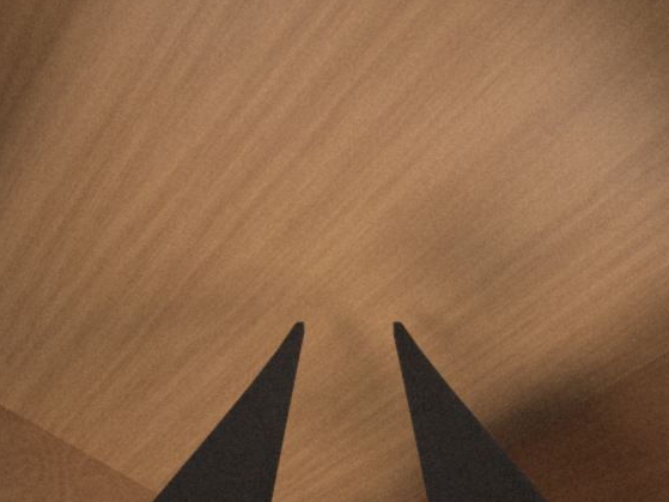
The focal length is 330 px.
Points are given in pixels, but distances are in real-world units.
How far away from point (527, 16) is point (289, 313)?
12.4cm

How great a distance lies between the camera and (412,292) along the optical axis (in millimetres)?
125

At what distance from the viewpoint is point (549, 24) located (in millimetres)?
89

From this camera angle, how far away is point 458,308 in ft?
0.415

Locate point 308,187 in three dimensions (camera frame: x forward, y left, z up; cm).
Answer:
(11.1, 0.9, 2.2)

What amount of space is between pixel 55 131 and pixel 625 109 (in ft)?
0.599

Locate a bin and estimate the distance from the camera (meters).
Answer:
(345,210), 0.114 meters

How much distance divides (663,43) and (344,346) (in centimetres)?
14.2

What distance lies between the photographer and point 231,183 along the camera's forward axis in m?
0.112

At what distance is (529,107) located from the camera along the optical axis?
9.8 centimetres

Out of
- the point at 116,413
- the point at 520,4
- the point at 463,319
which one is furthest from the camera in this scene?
the point at 116,413

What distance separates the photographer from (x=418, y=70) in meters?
0.096

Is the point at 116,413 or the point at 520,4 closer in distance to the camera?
the point at 520,4

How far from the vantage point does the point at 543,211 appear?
11.0cm

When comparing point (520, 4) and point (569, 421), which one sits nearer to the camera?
point (520, 4)

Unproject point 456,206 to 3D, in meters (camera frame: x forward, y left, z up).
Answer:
(0.111, -0.042, 0.015)

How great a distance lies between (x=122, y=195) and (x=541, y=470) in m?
0.197

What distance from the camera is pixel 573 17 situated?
0.289ft
